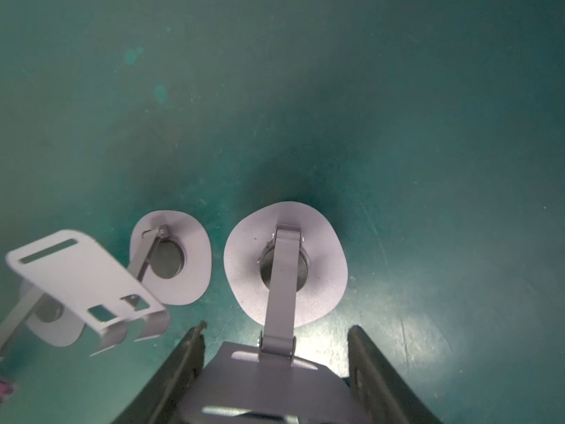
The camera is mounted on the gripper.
Depth to the surface at (482, 275), please. Roughly is fine. about 18 cm
What's the camera depth reading for the surface at (400, 28)? Roughly is fine. about 17 cm
How far apart, point to point, are the surface at (223, 94) and the surface at (458, 398)? Roughly is fine. about 30 cm
Check which of the surface at (256, 66) and the surface at (386, 371) is farther from the camera. the surface at (256, 66)
Say the depth of the surface at (458, 398). Roughly is fine. about 19 cm
Report the depth value at the surface at (504, 201). Roughly is fine. about 18 cm
